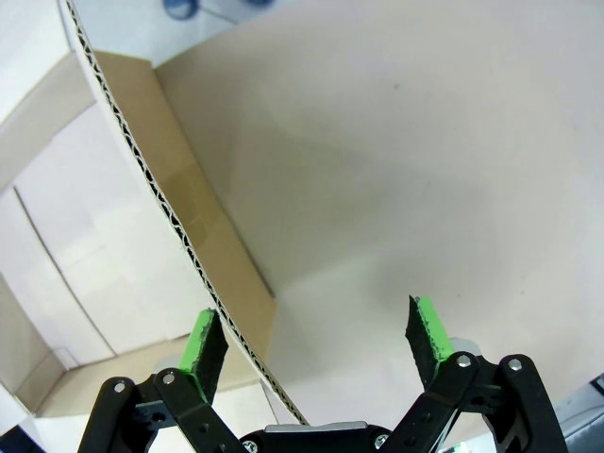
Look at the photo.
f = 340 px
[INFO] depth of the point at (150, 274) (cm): 32.0
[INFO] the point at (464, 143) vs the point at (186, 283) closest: point at (464, 143)
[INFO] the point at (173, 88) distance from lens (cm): 26.4
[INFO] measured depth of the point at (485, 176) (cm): 28.2
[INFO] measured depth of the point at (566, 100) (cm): 24.8
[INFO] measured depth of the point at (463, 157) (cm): 27.7
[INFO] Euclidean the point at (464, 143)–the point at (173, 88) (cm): 25.7
